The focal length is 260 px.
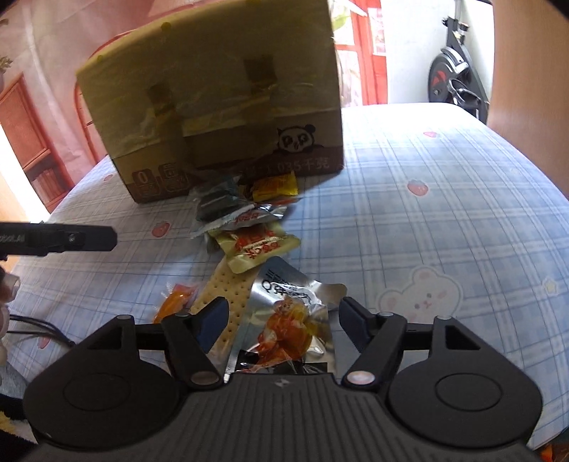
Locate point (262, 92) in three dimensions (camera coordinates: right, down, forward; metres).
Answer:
(-0.019, -0.141, 0.233)

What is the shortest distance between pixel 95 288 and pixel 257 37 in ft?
1.010

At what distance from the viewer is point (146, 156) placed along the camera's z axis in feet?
0.938

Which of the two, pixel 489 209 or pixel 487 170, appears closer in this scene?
pixel 489 209

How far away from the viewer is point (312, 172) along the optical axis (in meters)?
0.298

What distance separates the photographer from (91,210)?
0.377 meters

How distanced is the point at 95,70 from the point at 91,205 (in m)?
0.268

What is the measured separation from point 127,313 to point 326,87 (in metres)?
0.287

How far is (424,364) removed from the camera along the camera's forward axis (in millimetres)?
56

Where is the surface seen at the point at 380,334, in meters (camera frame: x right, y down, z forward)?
(0.031, 0.031, 0.076)

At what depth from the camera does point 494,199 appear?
218mm

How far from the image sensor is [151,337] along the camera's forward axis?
0.079m

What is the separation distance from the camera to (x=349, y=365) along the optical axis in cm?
14.3

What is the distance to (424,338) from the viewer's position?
79 mm

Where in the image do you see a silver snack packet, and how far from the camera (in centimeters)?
[295,319], 12.9 centimeters

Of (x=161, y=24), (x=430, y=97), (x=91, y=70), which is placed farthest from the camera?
(x=430, y=97)

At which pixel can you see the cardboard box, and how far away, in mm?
(213, 106), 242 mm

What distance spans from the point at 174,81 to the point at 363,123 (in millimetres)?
302

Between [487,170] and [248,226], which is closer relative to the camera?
[248,226]
